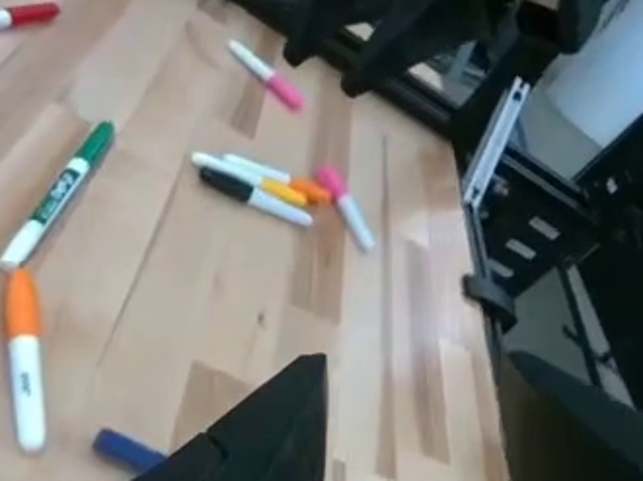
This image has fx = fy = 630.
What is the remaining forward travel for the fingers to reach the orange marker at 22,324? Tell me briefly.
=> Looks like 15.8 centimetres.
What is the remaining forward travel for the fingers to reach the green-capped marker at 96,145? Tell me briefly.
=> Looks like 28.8 centimetres.
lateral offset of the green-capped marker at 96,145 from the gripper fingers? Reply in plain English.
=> 17.3 centimetres to the left to line up with the green-capped marker at 96,145.
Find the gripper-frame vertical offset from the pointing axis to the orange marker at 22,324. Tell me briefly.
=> Move the gripper 6.1 centimetres down.
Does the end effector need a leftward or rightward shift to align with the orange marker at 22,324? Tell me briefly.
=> Looks like left.
